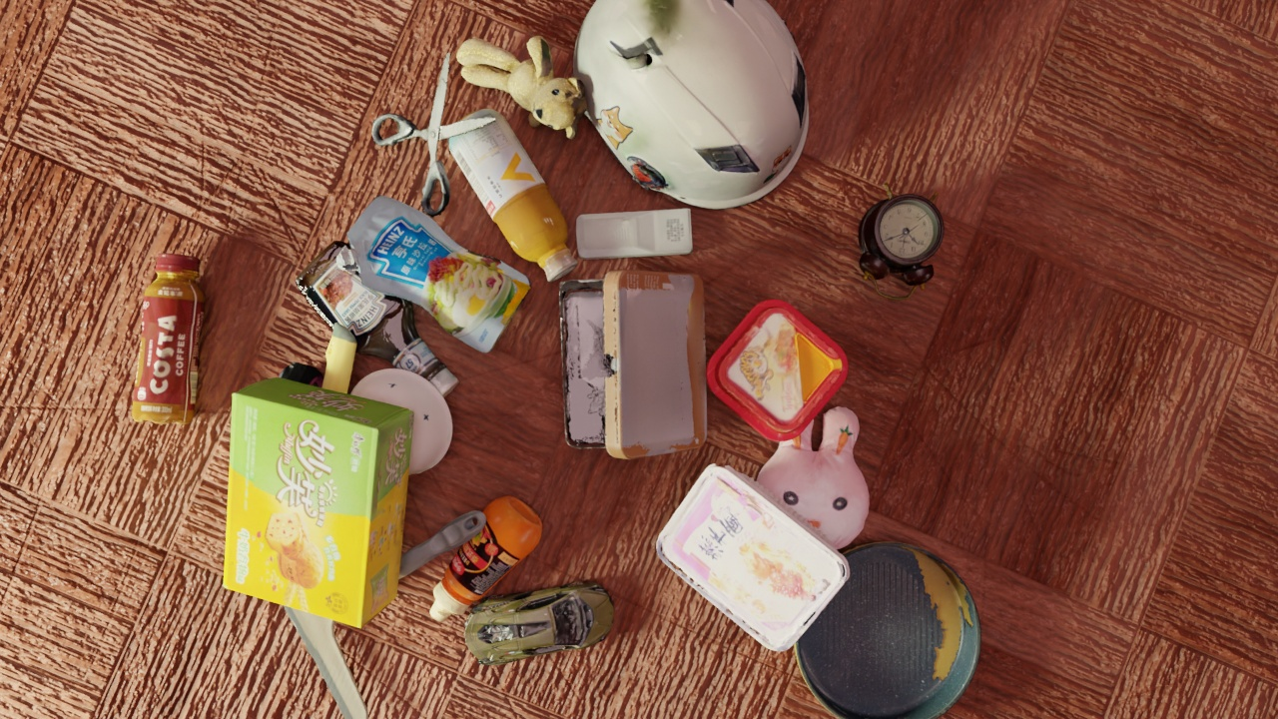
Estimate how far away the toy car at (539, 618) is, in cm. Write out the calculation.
Opposite edges: (465, 636), (613, 607)
True size parallel to the image plane ≈ 16.0 cm
Size in pixels = √((613 - 465)² + (636 - 607)²) = 151 px
Focal length ≈ 920 px
Distance = focal length · true size / size in pixels = 920 · 16.0 / 151 = 97.5 cm
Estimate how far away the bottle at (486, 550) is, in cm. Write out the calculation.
Opposite edges: (528, 505), (435, 620)
True size parallel to the image plane ≈ 15.4 cm
Size in pixels = √((528 - 435)² + (620 - 505)²) = 148 px
Distance = focal length · true size / size in pixels = 920 · 15.4 / 148 = 95.7 cm
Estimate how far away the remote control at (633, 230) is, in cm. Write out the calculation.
Opposite edges: (575, 237), (691, 231)
True size parallel to the image plane ≈ 12.6 cm
Size in pixels = √((691 - 575)² + (237 - 231)²) = 116 px
Distance = focal length · true size / size in pixels = 920 · 12.6 / 116 = 99.9 cm
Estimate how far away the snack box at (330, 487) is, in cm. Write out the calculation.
Opposite edges: (317, 387), (319, 616)
True size parallel to the image plane ≈ 22.3 cm
Size in pixels = √((319 - 317)² + (616 - 387)²) = 229 px
Distance = focal length · true size / size in pixels = 920 · 22.3 / 229 = 89.6 cm
